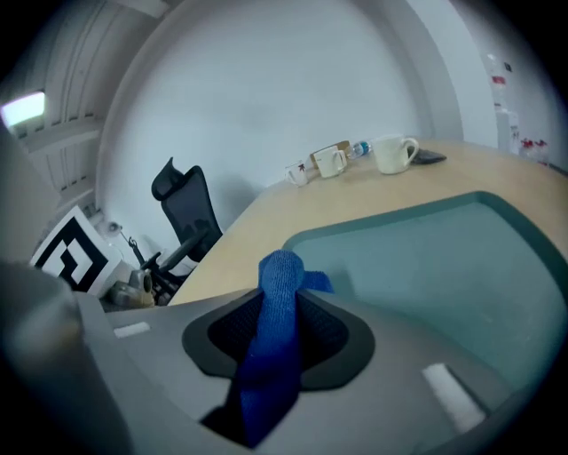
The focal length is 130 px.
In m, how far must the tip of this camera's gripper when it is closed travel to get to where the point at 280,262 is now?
0.02

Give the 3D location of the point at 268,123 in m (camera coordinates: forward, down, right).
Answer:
(0.721, -0.620, -0.084)

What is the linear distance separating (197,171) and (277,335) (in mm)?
805

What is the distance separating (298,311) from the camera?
0.294 feet

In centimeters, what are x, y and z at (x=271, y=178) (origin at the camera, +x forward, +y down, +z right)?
(89.8, -30.8, -7.5)

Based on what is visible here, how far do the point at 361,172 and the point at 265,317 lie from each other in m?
0.44

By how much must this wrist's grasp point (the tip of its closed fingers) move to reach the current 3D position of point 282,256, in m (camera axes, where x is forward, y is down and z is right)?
(0.006, -0.024, 0.008)

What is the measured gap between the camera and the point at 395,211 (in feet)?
0.55

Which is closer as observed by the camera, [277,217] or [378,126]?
[277,217]

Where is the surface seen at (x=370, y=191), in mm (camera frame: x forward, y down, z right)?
(254, -67, 191)

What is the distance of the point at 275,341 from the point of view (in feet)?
0.24

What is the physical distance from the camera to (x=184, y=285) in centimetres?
27.9

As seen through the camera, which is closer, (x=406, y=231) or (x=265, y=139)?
(x=406, y=231)

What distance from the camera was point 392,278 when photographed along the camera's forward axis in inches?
4.01

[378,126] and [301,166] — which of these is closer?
[301,166]

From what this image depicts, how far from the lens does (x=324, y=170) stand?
17.77 inches

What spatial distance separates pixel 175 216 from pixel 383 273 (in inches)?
42.68

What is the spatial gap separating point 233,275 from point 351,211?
245 millimetres

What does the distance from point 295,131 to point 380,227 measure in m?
0.80

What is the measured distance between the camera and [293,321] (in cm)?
8.3

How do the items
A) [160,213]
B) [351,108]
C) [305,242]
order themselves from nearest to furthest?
[305,242] → [351,108] → [160,213]

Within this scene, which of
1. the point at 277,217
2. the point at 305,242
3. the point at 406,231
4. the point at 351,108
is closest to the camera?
the point at 406,231

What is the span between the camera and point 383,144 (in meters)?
0.24

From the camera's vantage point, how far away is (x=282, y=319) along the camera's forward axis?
0.08m

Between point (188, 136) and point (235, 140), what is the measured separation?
16.98 inches

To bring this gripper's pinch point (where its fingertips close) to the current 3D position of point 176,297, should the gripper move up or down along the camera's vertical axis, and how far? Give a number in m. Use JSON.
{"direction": "down", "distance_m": 0.126}

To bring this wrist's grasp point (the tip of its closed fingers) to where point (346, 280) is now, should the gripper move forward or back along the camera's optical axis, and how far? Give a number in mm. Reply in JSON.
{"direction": "forward", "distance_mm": 22}
